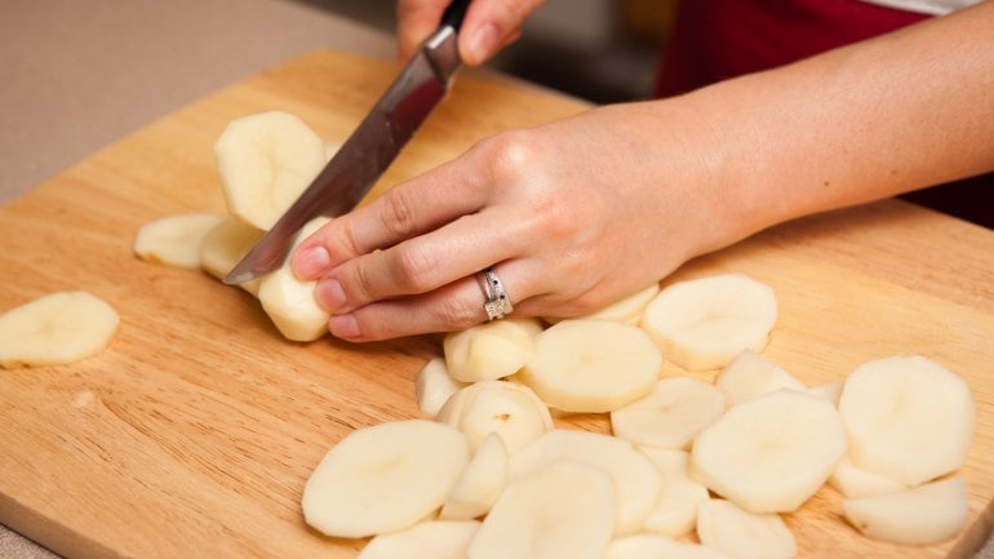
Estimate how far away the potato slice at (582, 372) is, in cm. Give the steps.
Edges: (522, 371), (661, 370)
Actual span ≈ 4.9 cm
Span in the image = √((661 - 522)² + (371 - 370)²) = 139 px
Focal length ≈ 2020 px
Distance = focal length × actual span / span in the image = 2020 × 4.9 / 139 = 71.2 cm
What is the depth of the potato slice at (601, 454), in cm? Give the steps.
Edges: (521, 448), (649, 515)
Actual span ≈ 4.8 cm
Span in the image = √((649 - 521)² + (515 - 448)²) = 144 px
Distance = focal length × actual span / span in the image = 2020 × 4.8 / 144 = 67.3 cm
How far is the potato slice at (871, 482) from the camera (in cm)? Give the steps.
Edges: (840, 459), (904, 489)
Actual span ≈ 2.3 cm
Span in the image = √((904 - 840)² + (489 - 459)²) = 71 px
Distance = focal length × actual span / span in the image = 2020 × 2.3 / 71 = 65.4 cm
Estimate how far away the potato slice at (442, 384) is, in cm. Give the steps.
Edges: (440, 358), (430, 417)
Actual span ≈ 2.2 cm
Span in the image = √((440 - 430)² + (417 - 358)²) = 60 px
Distance = focal length × actual span / span in the image = 2020 × 2.2 / 60 = 74.1 cm
